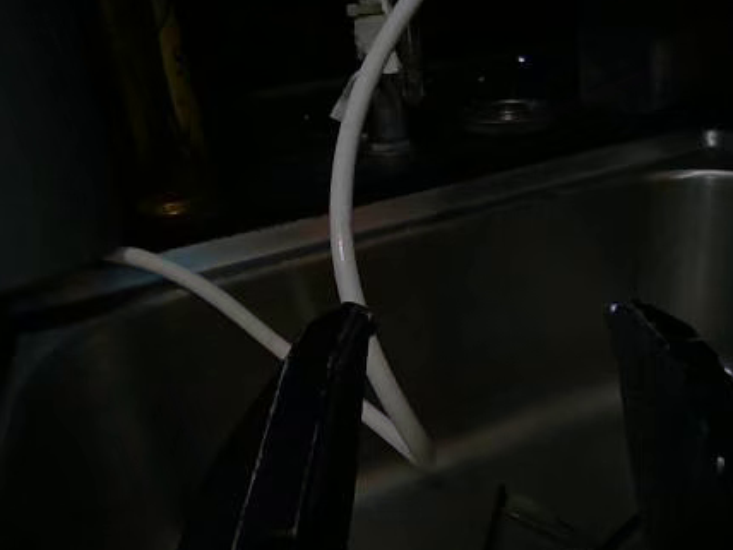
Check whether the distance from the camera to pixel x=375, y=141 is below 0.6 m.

Yes.

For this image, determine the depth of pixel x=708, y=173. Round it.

0.48 m.

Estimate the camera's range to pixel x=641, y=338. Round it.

0.10 m.

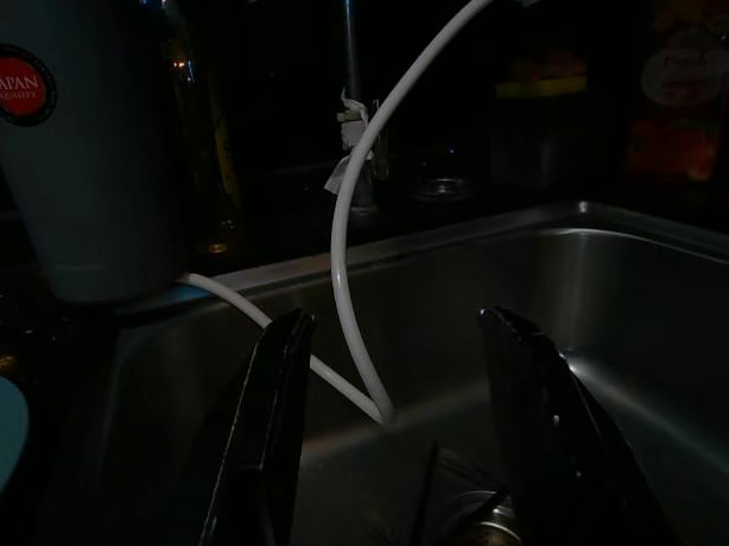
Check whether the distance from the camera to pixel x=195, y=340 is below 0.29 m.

No.

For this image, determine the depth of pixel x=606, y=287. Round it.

0.51 m.

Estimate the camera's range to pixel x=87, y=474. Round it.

0.25 m.

